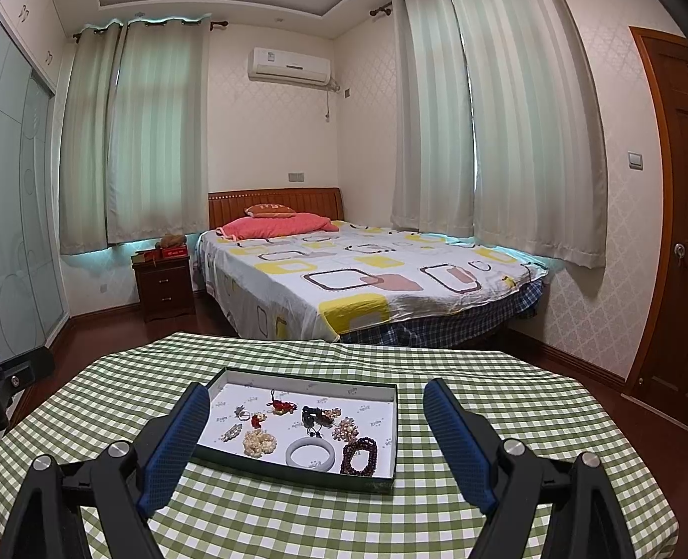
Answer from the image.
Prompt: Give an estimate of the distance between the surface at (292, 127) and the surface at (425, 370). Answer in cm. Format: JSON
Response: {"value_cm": 286.5}

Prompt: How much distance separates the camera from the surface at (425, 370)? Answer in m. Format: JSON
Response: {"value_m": 0.648}

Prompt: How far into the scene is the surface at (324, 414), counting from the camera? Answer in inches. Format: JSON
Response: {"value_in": 18.6}

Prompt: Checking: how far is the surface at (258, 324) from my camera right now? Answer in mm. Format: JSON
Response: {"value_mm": 1186}

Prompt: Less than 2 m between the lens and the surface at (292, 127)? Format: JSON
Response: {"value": false}

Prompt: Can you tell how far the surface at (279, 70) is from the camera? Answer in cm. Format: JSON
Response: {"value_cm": 244.8}

